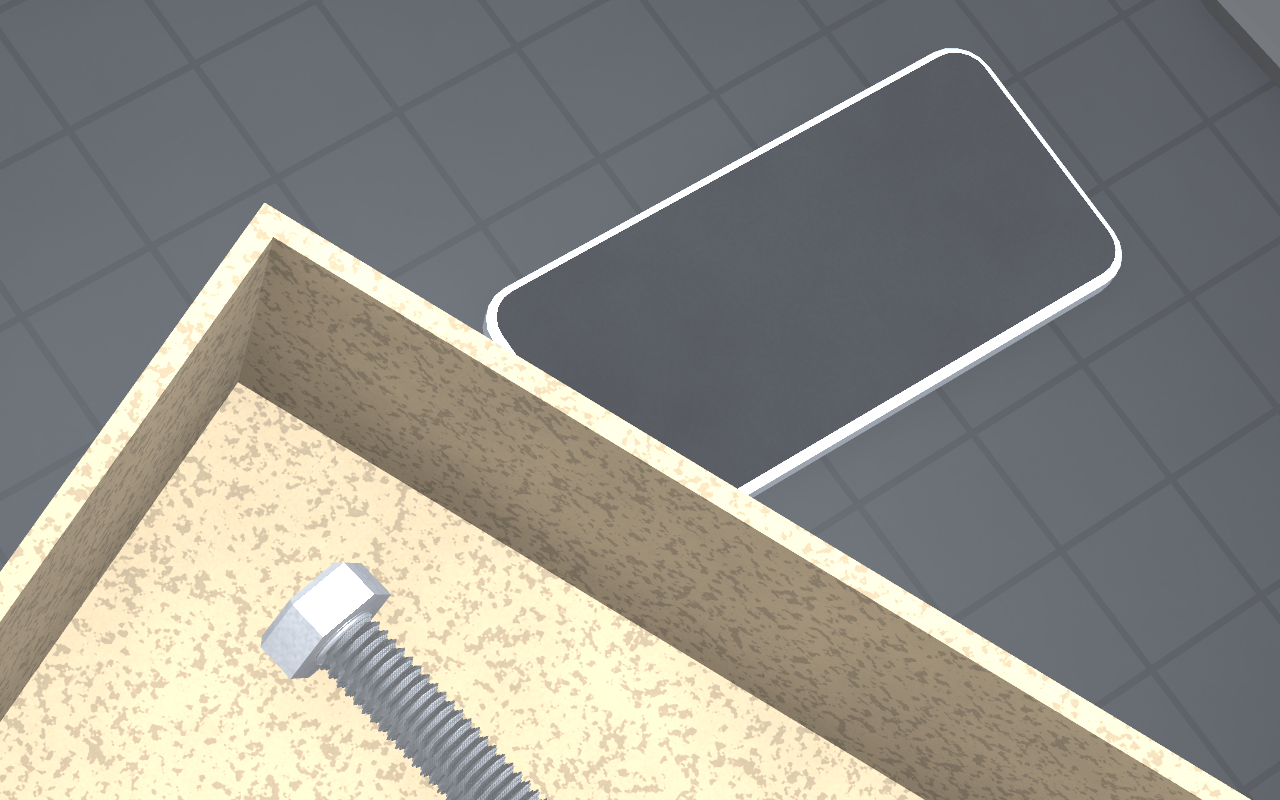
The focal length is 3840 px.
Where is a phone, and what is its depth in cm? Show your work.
Position in the image: (821, 276)
Edge pixels: (729, 165), (880, 421)
Size in pixels = √((880 - 729)² + (421 - 165)²) = 297 px
True size ≈ 6.9 cm
Distance from the camera = focal length × true size / size in pixels = 3840 × 6.9 / 297 = 89.2 cm
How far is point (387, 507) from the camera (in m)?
0.83
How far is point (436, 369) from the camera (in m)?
0.78
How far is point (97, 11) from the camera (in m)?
0.87
